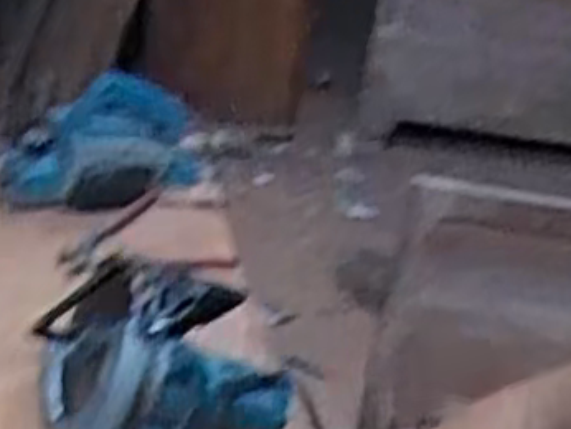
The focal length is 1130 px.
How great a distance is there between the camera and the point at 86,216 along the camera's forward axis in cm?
147.7

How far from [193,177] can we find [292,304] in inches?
56.86

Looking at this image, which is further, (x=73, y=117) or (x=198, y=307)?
(x=73, y=117)

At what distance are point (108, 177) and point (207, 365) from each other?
0.510 m

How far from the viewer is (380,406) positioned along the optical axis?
2313mm

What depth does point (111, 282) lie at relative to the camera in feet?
3.571

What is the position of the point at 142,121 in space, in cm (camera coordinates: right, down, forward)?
(-19.6, -12.8, 153.9)

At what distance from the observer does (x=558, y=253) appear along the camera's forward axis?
2.152m

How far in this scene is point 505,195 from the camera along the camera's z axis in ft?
6.961

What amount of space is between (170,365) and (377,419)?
137.9cm

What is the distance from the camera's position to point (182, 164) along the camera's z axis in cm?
154.7

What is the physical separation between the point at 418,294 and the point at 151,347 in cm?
125.1

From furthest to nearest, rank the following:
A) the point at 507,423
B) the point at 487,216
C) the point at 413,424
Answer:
the point at 413,424 → the point at 487,216 → the point at 507,423

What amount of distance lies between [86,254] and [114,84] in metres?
0.293

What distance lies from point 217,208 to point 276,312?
1.401 metres

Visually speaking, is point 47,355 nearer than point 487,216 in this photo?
Yes

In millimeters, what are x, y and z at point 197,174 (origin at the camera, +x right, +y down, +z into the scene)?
(-122, -56, 1556)

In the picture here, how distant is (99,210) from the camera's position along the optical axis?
1483mm

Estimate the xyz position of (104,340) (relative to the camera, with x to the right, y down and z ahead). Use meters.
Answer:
(-0.167, 0.117, 1.031)

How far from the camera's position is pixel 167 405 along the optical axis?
1.027 m

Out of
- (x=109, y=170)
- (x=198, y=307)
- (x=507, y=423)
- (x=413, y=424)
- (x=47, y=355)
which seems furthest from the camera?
(x=413, y=424)

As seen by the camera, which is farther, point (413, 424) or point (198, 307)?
point (413, 424)

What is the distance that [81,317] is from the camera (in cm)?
111.9
